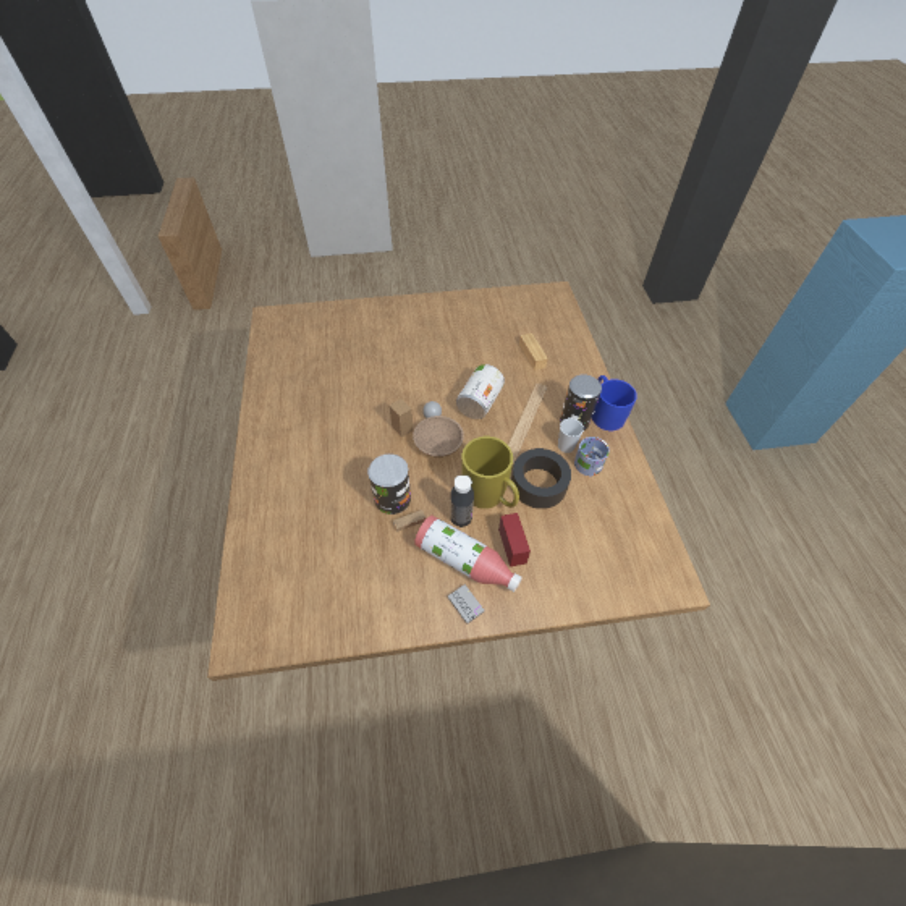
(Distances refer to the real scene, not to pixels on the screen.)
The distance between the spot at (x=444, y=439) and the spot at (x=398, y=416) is 0.116 m.
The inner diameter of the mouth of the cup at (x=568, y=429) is 0.045 m.
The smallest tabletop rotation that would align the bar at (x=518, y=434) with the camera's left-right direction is 67°.
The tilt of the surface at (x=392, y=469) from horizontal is 0°.
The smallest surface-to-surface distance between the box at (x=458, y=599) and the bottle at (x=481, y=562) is 0.015 m.
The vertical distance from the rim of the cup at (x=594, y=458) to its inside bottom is 0.051 m.
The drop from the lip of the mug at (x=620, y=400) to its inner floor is 0.075 m.
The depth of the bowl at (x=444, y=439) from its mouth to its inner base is 0.029 m.
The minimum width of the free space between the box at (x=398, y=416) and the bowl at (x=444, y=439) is 0.014 m.
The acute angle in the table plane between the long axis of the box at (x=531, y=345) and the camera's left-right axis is 71°.
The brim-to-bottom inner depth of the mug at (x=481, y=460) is 0.121 m.
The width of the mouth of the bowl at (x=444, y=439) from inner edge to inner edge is 0.098 m.
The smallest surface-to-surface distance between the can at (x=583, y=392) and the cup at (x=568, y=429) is 0.015 m.
